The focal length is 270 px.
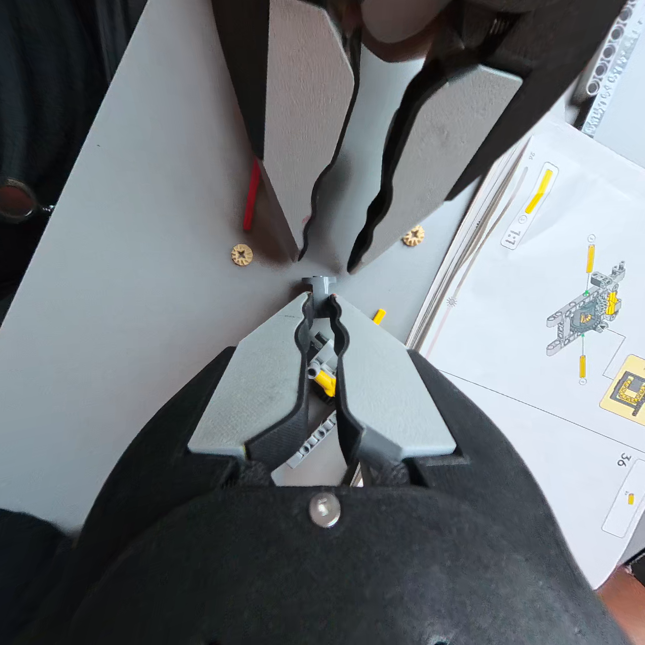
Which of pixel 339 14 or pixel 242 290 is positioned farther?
pixel 242 290

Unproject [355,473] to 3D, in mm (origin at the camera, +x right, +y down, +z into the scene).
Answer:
(22, 103, 186)

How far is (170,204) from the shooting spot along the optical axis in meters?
0.162

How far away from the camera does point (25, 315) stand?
0.176m

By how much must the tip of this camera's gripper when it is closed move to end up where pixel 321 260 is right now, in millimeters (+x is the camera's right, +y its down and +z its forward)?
(0, -24, 15)

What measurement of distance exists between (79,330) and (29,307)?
0.109 ft

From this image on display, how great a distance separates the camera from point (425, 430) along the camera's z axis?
6.8cm

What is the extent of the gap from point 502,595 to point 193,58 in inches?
9.20

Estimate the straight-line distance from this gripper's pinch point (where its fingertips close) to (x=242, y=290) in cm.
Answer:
5.4

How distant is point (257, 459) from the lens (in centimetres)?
6.4

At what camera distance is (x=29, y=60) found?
0.194 m

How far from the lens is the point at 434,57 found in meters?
0.083

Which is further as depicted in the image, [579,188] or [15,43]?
[15,43]

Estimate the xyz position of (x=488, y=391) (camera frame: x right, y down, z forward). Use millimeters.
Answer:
(108, 45, 176)

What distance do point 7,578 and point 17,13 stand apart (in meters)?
0.377

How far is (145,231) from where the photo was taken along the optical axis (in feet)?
0.543

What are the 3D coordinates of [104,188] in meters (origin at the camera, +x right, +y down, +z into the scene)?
(-0.129, -0.079, 0.161)

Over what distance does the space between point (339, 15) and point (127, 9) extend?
304 millimetres

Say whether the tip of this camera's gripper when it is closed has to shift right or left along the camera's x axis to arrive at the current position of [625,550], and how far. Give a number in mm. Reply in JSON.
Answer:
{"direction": "right", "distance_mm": 230}

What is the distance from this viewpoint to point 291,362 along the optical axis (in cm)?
8.9

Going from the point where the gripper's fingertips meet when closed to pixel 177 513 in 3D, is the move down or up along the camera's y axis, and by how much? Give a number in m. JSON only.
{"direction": "down", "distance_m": 0.049}

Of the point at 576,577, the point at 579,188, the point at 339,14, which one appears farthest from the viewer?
the point at 579,188

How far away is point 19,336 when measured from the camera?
0.179m

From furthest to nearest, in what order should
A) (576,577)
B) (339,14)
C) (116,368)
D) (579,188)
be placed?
(116,368) > (579,188) > (339,14) > (576,577)

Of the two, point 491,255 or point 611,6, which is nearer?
point 611,6

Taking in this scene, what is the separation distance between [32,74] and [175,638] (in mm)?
336
